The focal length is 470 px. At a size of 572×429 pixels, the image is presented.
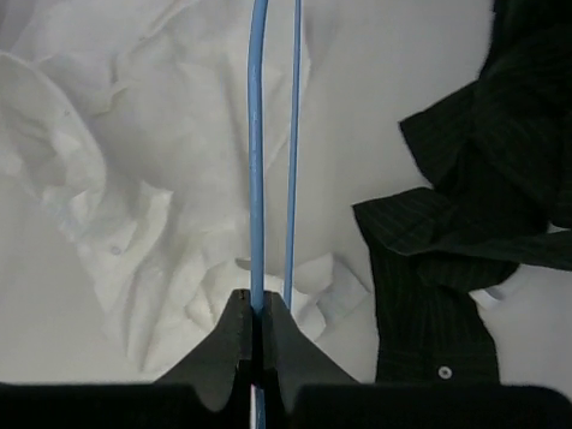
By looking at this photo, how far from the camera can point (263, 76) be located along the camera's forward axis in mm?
606

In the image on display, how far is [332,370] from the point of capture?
8.6 centimetres

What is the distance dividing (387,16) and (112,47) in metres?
0.37

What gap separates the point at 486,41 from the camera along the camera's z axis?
583 mm

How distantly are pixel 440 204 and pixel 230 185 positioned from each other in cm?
23.7

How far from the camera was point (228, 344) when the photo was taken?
99 mm

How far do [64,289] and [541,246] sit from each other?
0.50 meters

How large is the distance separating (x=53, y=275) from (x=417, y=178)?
443 millimetres

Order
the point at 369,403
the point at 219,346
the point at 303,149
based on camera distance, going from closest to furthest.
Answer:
the point at 369,403 < the point at 219,346 < the point at 303,149

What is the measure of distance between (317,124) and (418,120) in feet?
0.38

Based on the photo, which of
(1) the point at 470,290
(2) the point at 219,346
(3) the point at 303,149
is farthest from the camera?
(3) the point at 303,149

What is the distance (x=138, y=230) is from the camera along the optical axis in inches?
20.87

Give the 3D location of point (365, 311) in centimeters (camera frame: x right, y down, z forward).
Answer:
(8.3, 10.3, 49.4)

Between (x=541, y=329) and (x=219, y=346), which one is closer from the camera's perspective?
(x=219, y=346)

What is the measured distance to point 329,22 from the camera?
2.039 feet

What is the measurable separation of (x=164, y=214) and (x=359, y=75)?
29.1 centimetres

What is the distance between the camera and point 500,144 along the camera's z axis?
1.547 feet

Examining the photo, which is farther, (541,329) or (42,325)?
(42,325)

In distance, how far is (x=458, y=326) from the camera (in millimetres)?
470

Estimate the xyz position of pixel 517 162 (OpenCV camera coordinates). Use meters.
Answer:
(0.220, -0.049, 0.460)

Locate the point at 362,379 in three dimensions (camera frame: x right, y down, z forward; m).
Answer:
(0.077, 0.168, 0.473)

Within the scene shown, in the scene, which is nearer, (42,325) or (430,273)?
(430,273)

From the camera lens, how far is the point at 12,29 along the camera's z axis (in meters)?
0.69
